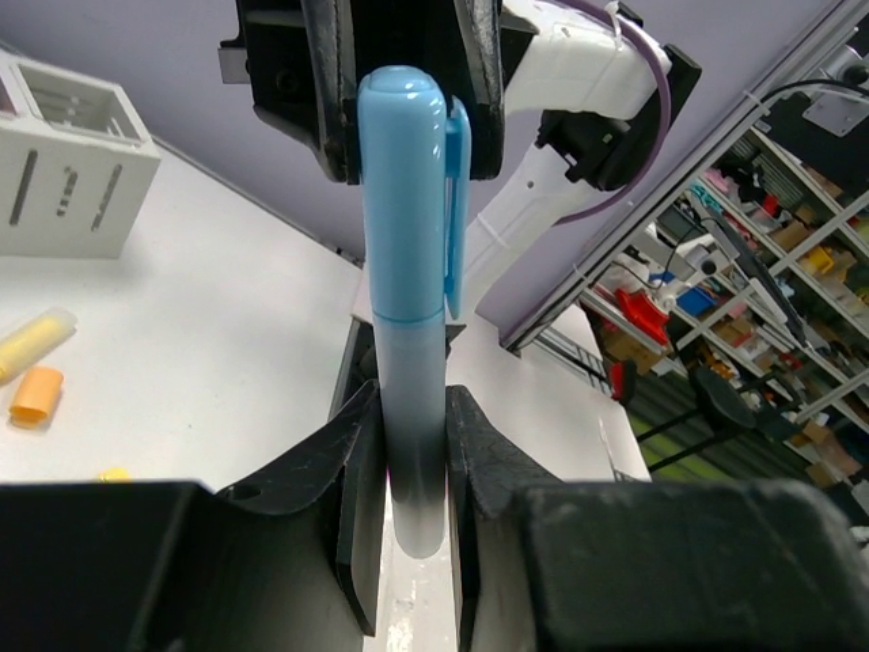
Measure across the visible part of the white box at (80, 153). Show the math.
Real size ≈ 16.1 cm
Edge pixels: (80, 75), (80, 257)
Size in pixels = 257 − 75 = 182 px
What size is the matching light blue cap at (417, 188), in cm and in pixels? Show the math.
Real size ≈ 4.7 cm
Edge pixels: (410, 67), (426, 319)
Size in pixels = √((426 − 410)² + (319 − 67)²) = 253 px
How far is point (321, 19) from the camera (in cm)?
9.5
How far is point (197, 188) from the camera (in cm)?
69.7
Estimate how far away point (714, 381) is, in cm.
242.6
